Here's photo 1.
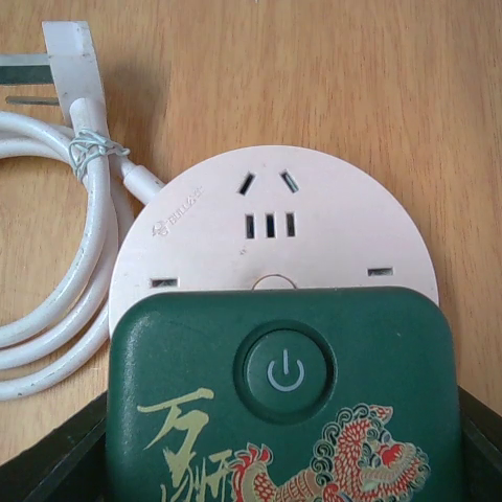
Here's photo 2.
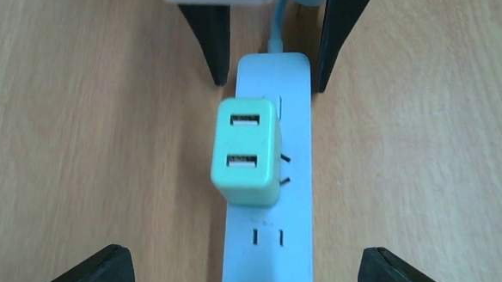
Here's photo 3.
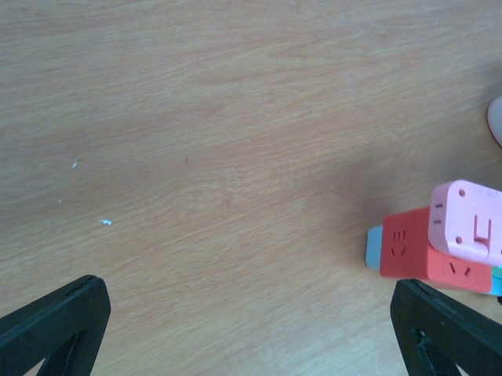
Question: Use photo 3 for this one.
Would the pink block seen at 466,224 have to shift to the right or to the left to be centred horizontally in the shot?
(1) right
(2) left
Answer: (2)

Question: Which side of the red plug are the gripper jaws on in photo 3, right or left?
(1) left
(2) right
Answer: (1)

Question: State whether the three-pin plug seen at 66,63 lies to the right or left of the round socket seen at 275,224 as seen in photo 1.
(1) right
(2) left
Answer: (2)

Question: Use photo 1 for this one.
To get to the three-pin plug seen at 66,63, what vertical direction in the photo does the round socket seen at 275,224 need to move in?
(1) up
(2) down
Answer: (1)

